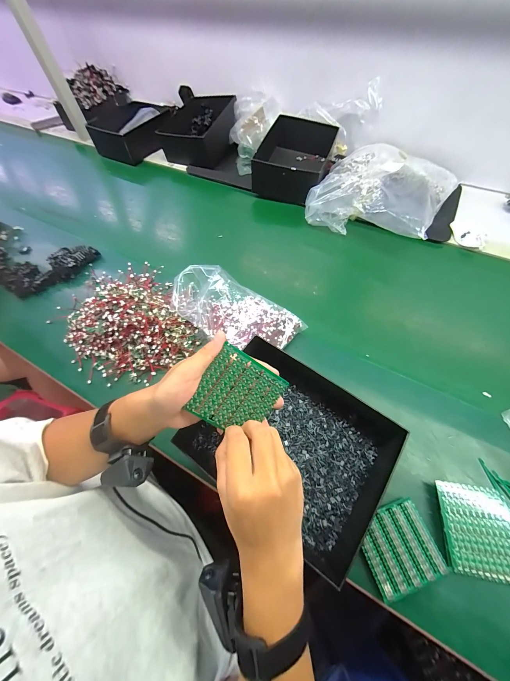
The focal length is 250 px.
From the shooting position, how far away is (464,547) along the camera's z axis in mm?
306

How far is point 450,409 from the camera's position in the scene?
40.6cm

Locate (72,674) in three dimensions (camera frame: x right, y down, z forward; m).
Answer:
(-0.124, 0.227, 0.170)

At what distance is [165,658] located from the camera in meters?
0.239

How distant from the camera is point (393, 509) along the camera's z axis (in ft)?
1.086

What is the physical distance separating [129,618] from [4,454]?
20.2cm

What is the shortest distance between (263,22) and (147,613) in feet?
4.169

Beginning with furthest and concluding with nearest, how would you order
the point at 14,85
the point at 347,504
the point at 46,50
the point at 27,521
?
1. the point at 14,85
2. the point at 46,50
3. the point at 347,504
4. the point at 27,521

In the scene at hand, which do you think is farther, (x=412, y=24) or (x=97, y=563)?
(x=412, y=24)

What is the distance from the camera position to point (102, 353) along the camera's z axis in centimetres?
47.0

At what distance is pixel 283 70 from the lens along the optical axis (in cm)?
79.6

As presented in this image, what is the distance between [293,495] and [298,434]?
0.445 feet

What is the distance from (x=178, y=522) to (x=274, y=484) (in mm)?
369

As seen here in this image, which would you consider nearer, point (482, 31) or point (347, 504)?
point (347, 504)

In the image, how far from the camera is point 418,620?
282 millimetres

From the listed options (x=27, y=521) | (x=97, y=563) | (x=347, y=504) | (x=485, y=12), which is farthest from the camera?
(x=485, y=12)

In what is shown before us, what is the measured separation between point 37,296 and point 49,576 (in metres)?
0.558

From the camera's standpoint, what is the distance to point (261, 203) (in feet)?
2.461

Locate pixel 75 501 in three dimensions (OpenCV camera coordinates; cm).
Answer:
(-20.5, 18.4, 28.5)

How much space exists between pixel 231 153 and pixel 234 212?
0.222m

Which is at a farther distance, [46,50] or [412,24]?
[46,50]

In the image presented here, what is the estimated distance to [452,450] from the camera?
0.375 m

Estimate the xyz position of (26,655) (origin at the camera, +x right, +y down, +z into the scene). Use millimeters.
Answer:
(-146, 201, 160)
